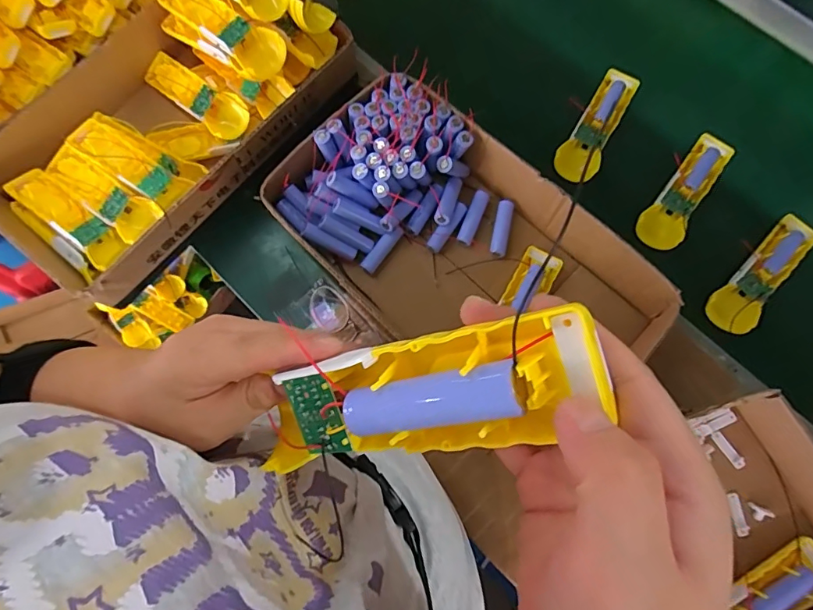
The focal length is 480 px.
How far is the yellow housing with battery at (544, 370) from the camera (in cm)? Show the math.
Edges: (262, 468), (614, 390)
Physical size ≈ 13.2 cm
Apparent size = √((614 - 262)² + (468 - 390)²) = 361 px
Depth = focal length · physical size / apparent size = 480 · 13.2 / 361 = 17.6 cm
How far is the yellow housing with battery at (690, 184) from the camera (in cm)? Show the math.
Edges: (725, 143), (647, 246)
Physical size ≈ 15.5 cm
Apparent size = √((725 - 647)² + (246 - 143)²) = 129 px
Depth = focal length · physical size / apparent size = 480 · 15.5 / 129 = 57.7 cm
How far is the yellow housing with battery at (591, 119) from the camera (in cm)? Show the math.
Edges: (619, 70), (566, 181)
Physical size ≈ 15.4 cm
Apparent size = √((619 - 566)² + (181 - 70)²) = 123 px
Depth = focal length · physical size / apparent size = 480 · 15.4 / 123 = 60.1 cm
